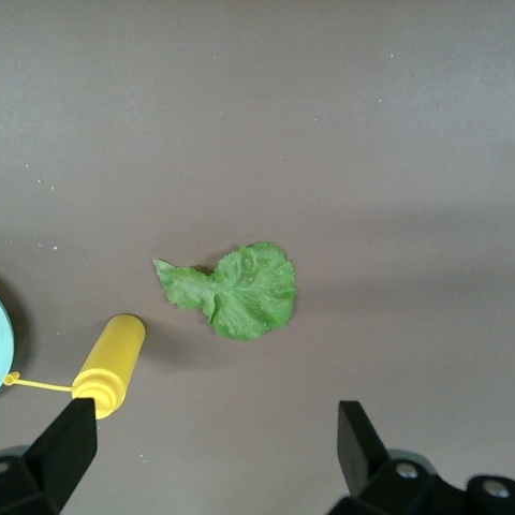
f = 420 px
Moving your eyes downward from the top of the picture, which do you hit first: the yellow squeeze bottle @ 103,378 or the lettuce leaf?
the lettuce leaf
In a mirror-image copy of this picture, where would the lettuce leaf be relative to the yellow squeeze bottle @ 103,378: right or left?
left
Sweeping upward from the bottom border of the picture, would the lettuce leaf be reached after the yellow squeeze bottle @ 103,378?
yes
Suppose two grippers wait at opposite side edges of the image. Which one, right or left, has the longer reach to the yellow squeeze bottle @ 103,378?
right
